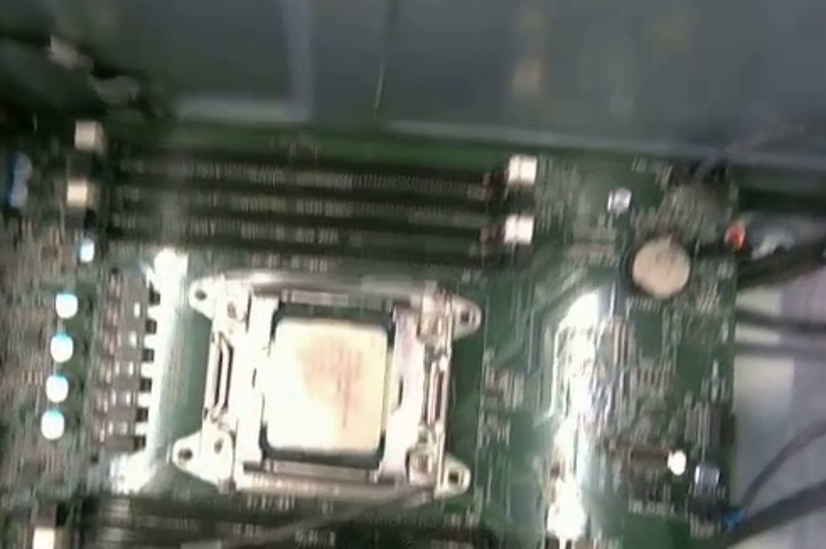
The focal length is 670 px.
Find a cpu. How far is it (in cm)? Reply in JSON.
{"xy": [327, 383], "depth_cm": 23.0}
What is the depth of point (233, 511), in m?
0.233
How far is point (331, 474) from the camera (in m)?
0.232
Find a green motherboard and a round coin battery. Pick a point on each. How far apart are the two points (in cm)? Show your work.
Green motherboard: at (606, 398), depth ≈ 23.8 cm
Round coin battery: at (659, 266), depth ≈ 23.6 cm
Difference in the image plane ≈ 5.1 cm
Depth difference = 23.8 − 23.6 = 0.2 cm
Distance = √(difference in the image plane² + depth difference²) = √(5.1² + 0.2²) = 5.1 cm
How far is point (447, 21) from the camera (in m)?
0.166
